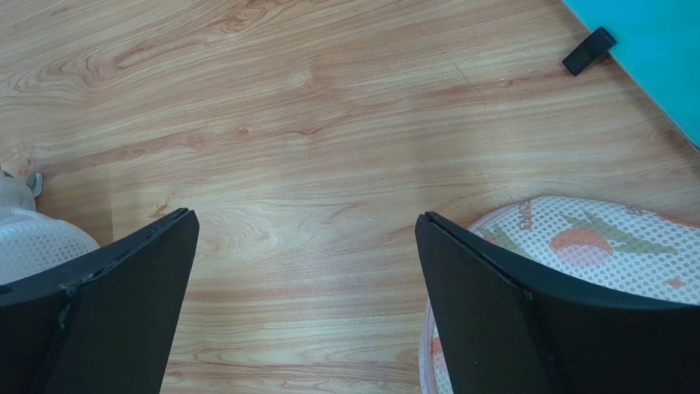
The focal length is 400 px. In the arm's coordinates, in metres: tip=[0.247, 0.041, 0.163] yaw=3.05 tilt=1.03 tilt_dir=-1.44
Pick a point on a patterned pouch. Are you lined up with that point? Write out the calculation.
Patterned pouch: pixel (583, 246)
Going straight down, the gripper lands at: (381, 213)
Offset right in the picture ~ 0.120 m
Offset up in the picture ~ -0.020 m
Picture right, in the arm's axes = (cos(yaw), sin(yaw)) = (cos(3.05), sin(3.05)) = (-0.996, 0.091)
Picture up, in the arm's axes = (-sin(yaw), cos(yaw)) = (-0.091, -0.996)
Move = offset right * picture right + offset up * picture up = 0.120 * (-0.996, 0.091) + (-0.020) * (-0.091, -0.996) = (-0.118, 0.031) m
Goal = tip + move = (0.247, 0.041) + (-0.118, 0.031) = (0.129, 0.072) m
Distance to move = sqrt((-0.118)**2 + 0.031**2) = 0.122 m
Lined up (within 0.02 m)? 0.122 >= 0.02, so no
